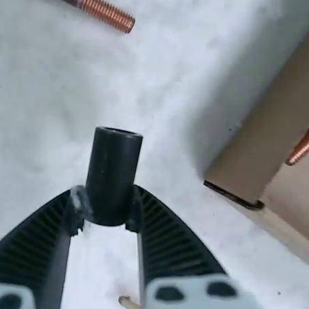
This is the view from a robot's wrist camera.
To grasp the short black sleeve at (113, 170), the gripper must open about 18 mm.
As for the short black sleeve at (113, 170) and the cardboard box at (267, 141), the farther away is the cardboard box.
